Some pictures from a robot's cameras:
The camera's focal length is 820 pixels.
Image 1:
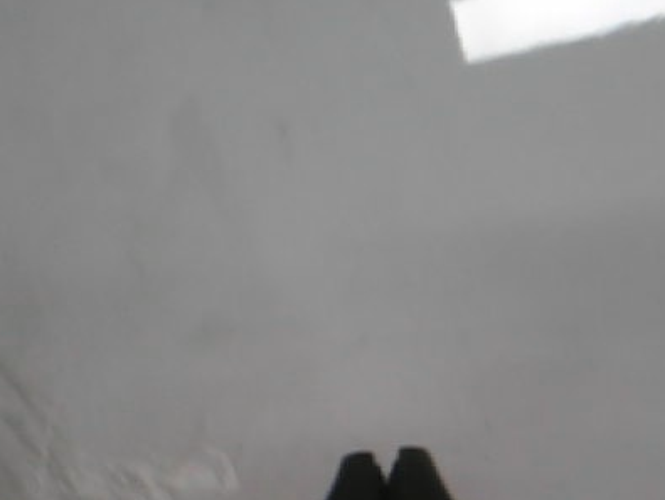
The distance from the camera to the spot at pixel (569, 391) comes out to 0.232 metres.
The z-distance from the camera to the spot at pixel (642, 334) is 0.227 metres.
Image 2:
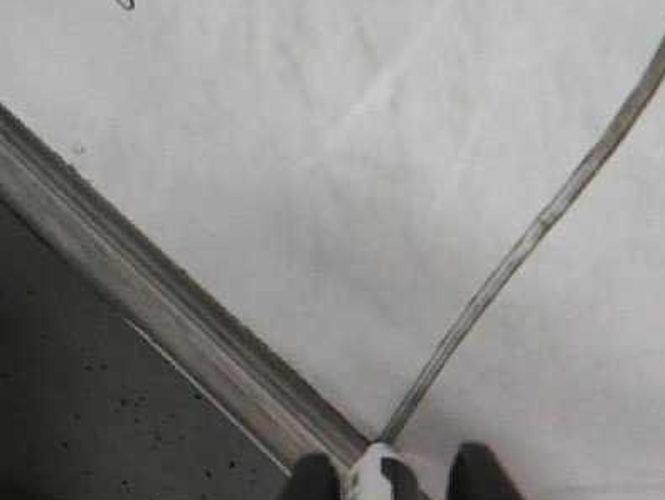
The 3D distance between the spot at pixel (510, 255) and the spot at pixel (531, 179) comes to 0.016 metres.
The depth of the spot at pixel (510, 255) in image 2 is 0.167 metres.
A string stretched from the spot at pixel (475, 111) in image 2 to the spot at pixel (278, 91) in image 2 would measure 0.047 metres.
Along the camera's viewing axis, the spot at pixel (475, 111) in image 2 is 0.165 metres out.
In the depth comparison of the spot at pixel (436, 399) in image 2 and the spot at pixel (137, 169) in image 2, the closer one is the spot at pixel (436, 399) in image 2.
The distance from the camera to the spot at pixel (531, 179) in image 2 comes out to 0.162 metres.
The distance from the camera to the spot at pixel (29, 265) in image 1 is 0.315 metres.
